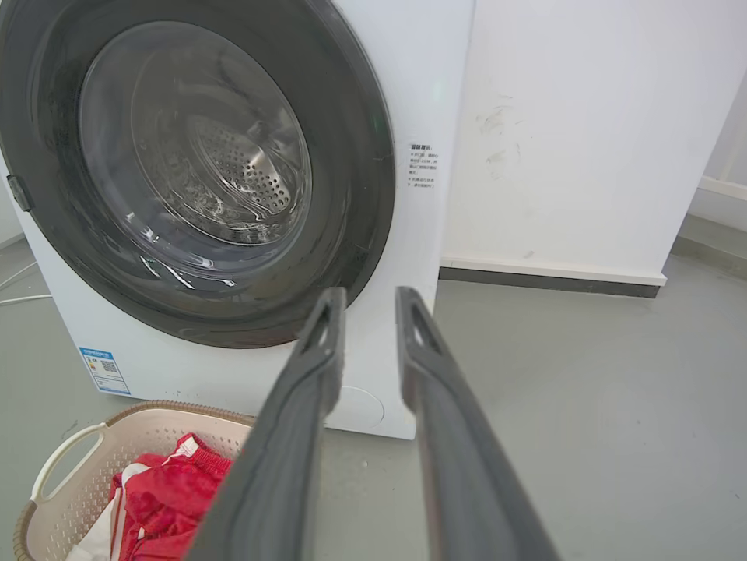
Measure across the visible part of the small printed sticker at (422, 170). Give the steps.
Physical span ≈ 4.6 cm
Opposite edges: (421, 187), (424, 143)
Span in the image = √((424 − 421)² + (187 − 143)²) = 44 px
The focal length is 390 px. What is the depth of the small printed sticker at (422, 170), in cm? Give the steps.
Distance from the camera = focal length × physical span ÷ span in the image = 390 × 4.6 ÷ 44 = 40.8 cm
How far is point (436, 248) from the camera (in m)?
0.470
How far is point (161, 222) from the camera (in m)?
0.574
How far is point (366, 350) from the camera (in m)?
0.575
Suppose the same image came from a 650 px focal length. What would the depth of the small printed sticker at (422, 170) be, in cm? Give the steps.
Distance from the camera = focal length × physical span ÷ span in the image = 650 × 4.6 ÷ 44 = 68.0 cm
